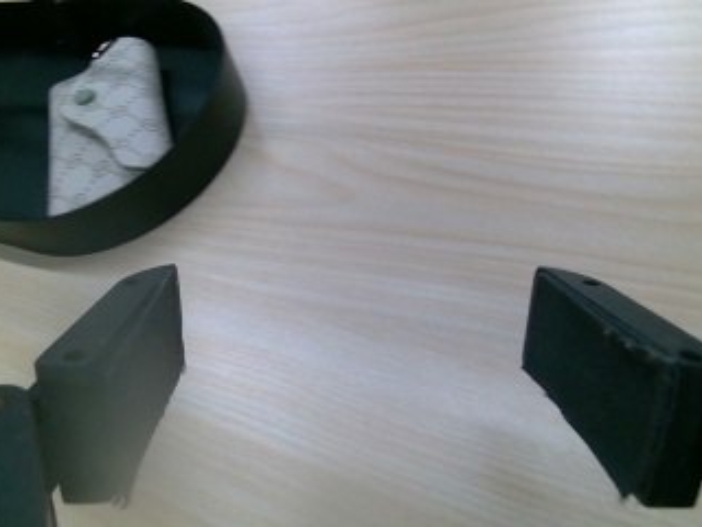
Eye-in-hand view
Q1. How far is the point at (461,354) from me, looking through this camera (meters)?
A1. 0.162 m.

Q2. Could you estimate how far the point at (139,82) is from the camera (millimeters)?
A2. 230 mm.

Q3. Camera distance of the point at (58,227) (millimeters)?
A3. 193 mm.

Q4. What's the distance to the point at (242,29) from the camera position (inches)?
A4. 11.0 in.

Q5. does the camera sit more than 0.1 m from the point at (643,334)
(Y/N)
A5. N.

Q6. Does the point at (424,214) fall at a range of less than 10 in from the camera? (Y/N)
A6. Y.

